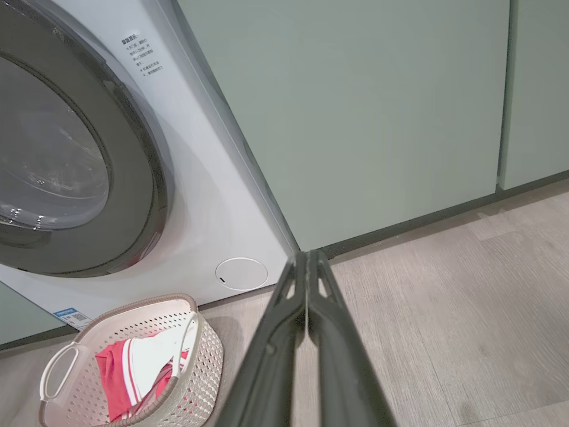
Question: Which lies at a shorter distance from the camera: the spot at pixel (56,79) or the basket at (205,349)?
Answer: The spot at pixel (56,79).

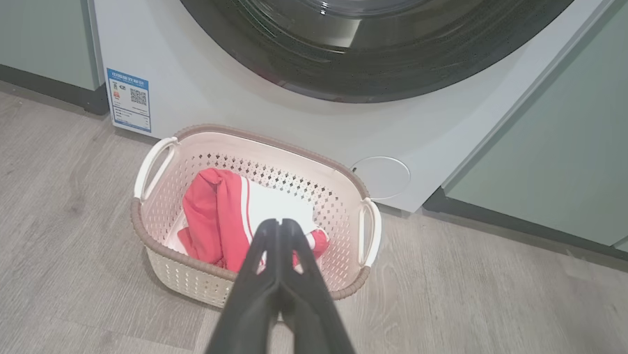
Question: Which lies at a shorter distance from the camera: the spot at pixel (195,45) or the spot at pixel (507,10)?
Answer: The spot at pixel (507,10).

